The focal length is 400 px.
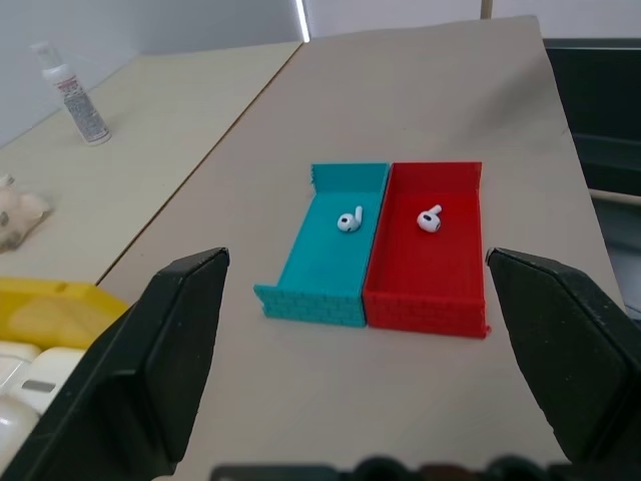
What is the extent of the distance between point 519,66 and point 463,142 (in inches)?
7.76

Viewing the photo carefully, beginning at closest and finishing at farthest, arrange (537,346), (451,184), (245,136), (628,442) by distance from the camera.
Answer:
(628,442)
(537,346)
(451,184)
(245,136)

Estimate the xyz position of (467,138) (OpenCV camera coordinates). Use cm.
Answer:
(14.5, -10.5, 38.5)

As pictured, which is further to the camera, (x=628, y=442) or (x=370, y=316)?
(x=370, y=316)

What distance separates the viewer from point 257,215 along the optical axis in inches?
13.77

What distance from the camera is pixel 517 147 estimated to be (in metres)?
0.36

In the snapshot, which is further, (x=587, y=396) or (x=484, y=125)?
(x=484, y=125)

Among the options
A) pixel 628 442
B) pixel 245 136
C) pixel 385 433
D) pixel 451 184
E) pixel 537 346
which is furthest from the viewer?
pixel 245 136

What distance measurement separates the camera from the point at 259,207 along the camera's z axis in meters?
0.36

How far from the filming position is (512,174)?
332 mm

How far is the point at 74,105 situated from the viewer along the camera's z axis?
0.50m

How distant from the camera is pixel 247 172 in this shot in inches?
16.08

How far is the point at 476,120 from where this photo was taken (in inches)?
16.06

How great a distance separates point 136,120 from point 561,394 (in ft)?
2.06

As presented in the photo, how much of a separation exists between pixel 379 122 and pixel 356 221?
0.18 meters

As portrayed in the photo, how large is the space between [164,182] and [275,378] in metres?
0.28

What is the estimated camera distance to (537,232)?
0.28 metres

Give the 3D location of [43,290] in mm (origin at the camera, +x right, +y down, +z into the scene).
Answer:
(-154, 25, 216)

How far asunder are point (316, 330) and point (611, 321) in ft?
0.65

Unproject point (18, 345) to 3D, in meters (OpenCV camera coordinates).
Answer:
(-0.200, 0.066, 0.257)

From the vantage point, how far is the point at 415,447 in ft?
0.62

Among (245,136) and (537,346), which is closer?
(537,346)

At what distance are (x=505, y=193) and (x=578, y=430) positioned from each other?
27.7 centimetres
